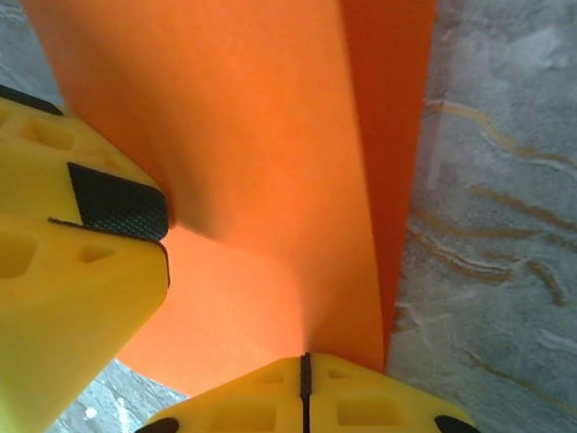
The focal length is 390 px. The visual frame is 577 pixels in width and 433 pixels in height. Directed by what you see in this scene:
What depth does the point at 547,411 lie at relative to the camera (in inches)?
2.58

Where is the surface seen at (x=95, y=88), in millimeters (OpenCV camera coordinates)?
(-48, -32, 100)

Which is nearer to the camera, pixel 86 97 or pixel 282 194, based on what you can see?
pixel 282 194

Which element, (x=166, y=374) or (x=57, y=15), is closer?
(x=57, y=15)

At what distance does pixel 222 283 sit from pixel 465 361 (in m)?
0.058

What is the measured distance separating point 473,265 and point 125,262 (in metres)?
0.062

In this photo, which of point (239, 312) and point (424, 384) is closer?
point (424, 384)

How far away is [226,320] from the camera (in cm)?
10.4

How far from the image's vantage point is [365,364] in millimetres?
84

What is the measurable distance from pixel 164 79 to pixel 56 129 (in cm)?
3.2

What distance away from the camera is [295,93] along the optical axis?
71 millimetres

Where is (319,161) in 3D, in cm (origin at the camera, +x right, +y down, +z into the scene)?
(0.6, -1.0, 7.3)

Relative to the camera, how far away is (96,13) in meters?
0.089

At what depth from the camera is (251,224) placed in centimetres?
8.7

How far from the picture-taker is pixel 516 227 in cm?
5.9

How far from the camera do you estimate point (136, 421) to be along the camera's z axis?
161 mm

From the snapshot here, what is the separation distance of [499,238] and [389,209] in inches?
0.73
